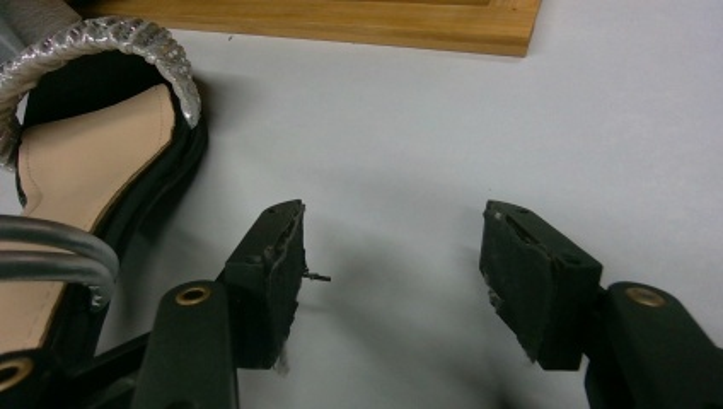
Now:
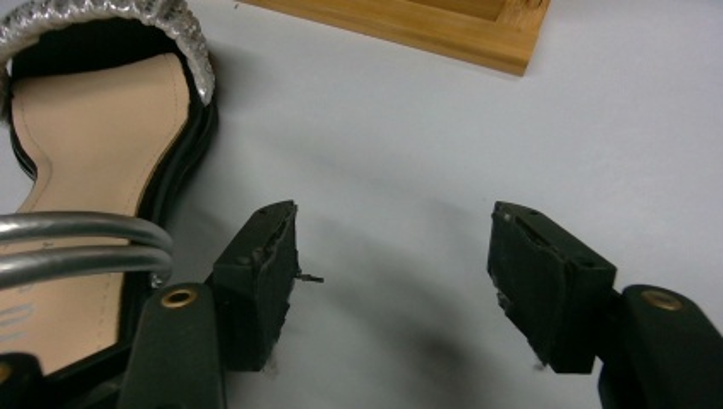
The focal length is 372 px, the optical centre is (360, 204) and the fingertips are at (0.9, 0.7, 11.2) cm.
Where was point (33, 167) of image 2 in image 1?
[25, 203]
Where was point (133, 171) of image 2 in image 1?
[105, 192]
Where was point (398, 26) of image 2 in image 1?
[385, 27]
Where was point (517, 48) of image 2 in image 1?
[514, 27]
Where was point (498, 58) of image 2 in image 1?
[495, 41]
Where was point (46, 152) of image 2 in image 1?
[41, 188]
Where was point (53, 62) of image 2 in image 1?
[60, 107]
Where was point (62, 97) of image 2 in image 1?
[63, 138]
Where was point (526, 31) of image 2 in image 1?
[522, 9]
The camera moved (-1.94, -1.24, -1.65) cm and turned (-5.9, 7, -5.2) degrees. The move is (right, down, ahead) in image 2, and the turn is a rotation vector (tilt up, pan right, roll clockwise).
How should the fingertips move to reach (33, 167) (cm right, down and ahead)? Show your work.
In image 1: (25, 203)
Lens distortion: small
With the camera's turn undone = (25, 203) rotated by (5.9, -7, 5.2) degrees = (-69, 125)
Parallax in x = -69 - 33 = -102 px
Pixels from centre = -69 - 360 = -429 px
Depth = (focal length × move right - pixels from centre × move ahead) / parallax = (372 × (-1.94) - (-429) × (-1.65)) / (-102) = (-721.68 - 707.85) / (-102) = -1429.53 / (-102) = 14.0 cm
Right of the camera ≈ -12.5 cm
Down from the camera ≈ -1.4 cm
Offset = (right, down, depth) - fingertips = (-12.5, -1.4, 14.0) - (0.9, 0.7, 11.2) = (-13.4, -2.1, 2.8) cm
If I closed now, would that point be between the fingertips? no
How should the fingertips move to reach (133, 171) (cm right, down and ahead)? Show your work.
In image 1: (105, 192)
Lens distortion: small
With the camera's turn undone = (105, 192) rotated by (5.9, -7, 5.2) degrees = (32, 122)
Parallax in x = 32 - 133 = -101 px
Pixels from centre = 32 - 360 = -328 px
Depth = (focal length × move right - pixels from centre × move ahead) / parallax = (372 × (-1.94) - (-328) × (-1.65)) / (-101) = (-721.68 - 541.2) / (-101) = -1262.88 / (-101) = 12.5 cm
Right of the camera = (x - centre x) × depth / focal length = (133 - 360) × 12.5 / 372 = -7.6 cm
Down from the camera = (y - centre y) × depth / focal length = (171 - 204) × 12.5 / 372 = -1.1 cm
Offset = (right, down, depth) - fingertips = (-7.6, -1.1, 12.5) - (0.9, 0.7, 11.2) = (-8.5, -1.8, 1.3) cm
If I closed now, would that point be between the fingertips? no
